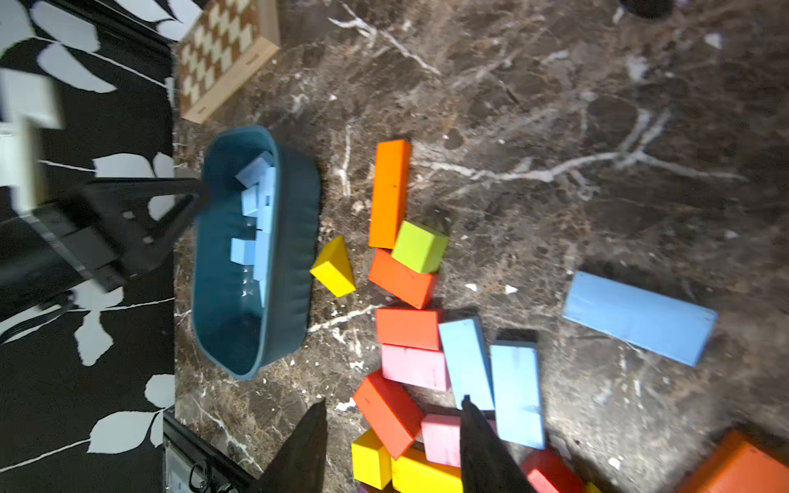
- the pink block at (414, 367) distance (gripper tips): 140 mm.
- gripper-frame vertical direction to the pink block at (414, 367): Down.
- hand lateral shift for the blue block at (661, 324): 143 mm right.
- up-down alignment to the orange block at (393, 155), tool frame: 51 mm up.
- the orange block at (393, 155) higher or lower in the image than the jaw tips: Higher.
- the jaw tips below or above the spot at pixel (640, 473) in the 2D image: Above.
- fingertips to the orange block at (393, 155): 199 mm.
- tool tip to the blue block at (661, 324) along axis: 54 mm.
